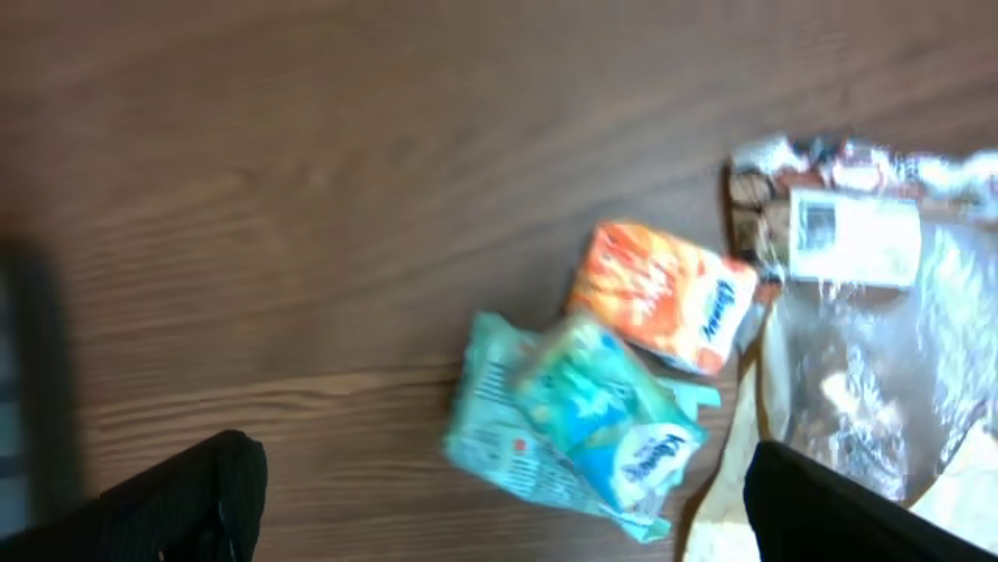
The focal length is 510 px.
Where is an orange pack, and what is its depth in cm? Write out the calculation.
Position in the image: (663, 297)
Endpoints: (582, 262), (738, 326)
Apparent size = √((738 − 582)² + (326 − 262)²) = 169 px
Actual size ≈ 7.6 cm
Distance = focal length × actual size ÷ apparent size = 510 × 7.6 ÷ 169 = 22.9 cm
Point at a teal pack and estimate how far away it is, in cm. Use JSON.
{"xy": [577, 414], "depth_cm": 21.0}
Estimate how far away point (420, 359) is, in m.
0.272
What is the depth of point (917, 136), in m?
0.247
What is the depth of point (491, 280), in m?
0.270
